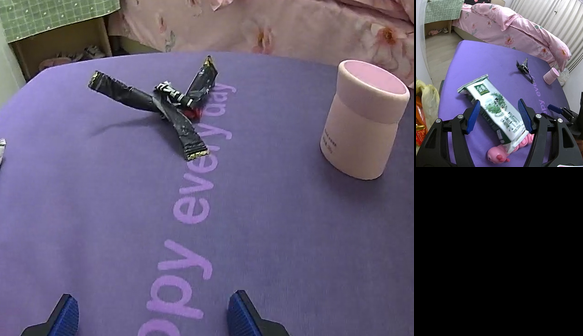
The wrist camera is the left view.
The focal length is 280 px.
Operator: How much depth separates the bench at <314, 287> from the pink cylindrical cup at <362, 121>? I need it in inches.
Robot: 1.3
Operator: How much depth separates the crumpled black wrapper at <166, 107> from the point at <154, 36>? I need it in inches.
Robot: 37.9
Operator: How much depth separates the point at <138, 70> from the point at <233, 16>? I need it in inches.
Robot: 13.0
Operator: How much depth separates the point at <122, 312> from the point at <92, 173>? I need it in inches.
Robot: 2.9
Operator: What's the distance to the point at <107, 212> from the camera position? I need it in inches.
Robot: 6.3
